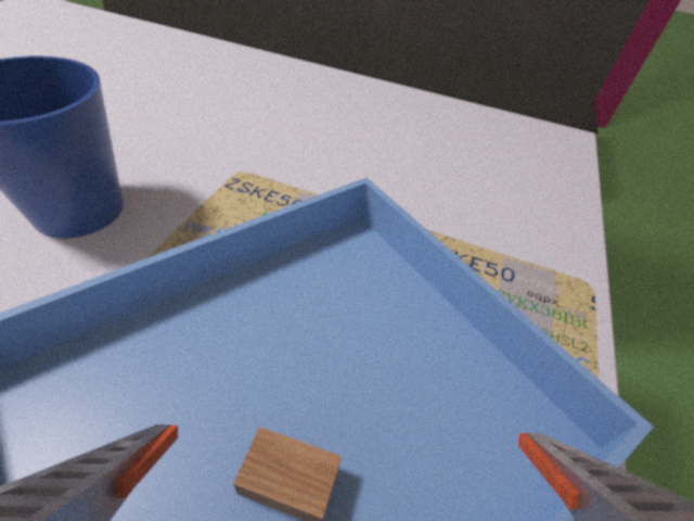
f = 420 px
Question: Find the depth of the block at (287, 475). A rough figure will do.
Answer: 7in

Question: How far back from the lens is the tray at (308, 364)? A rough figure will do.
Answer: 9in

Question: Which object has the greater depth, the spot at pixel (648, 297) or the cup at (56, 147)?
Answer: The spot at pixel (648, 297)

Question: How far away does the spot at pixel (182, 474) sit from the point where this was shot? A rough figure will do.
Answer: 7in

